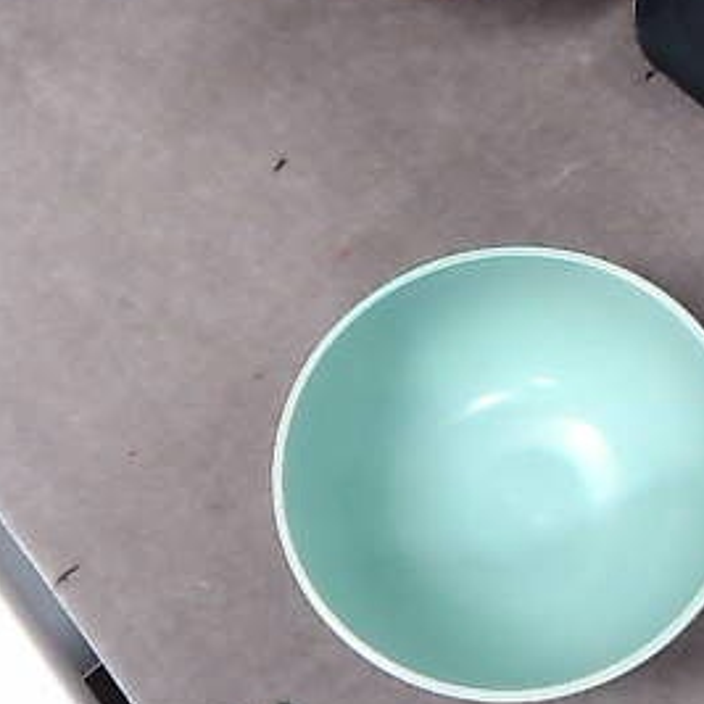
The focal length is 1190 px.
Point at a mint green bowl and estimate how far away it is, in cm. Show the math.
Pixel: (518, 452)
Edge pixels: (511, 249), (511, 700)
Span in pixels = 700 - 249 = 451 px
Actual span ≈ 12.1 cm
Distance = focal length · actual span / span in pixels = 1190 · 12.1 / 451 = 31.9 cm
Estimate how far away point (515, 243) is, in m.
0.378
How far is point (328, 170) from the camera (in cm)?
40.5
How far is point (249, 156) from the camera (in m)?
0.416
